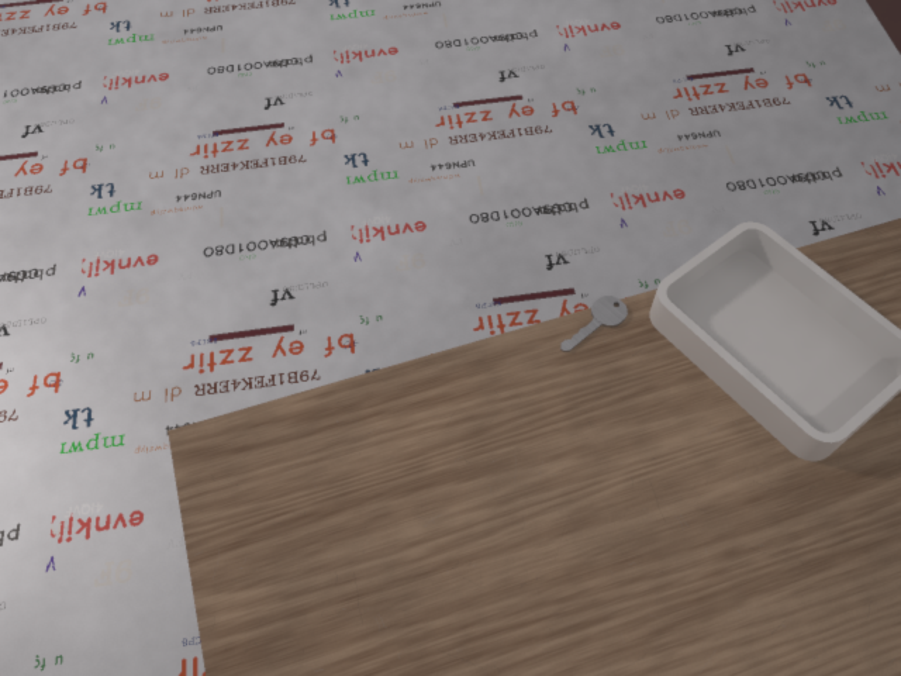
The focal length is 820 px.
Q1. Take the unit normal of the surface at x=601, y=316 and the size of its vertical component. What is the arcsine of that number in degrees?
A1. 88

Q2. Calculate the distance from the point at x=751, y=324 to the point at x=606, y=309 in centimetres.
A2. 9.1

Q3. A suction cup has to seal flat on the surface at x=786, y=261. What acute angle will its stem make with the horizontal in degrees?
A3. 1

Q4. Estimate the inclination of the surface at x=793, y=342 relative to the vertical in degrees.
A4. 90

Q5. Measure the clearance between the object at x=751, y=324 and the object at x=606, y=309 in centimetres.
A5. 1.5

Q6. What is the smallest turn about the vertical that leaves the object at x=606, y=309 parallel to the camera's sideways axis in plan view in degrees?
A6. 41

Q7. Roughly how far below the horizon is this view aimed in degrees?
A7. 58

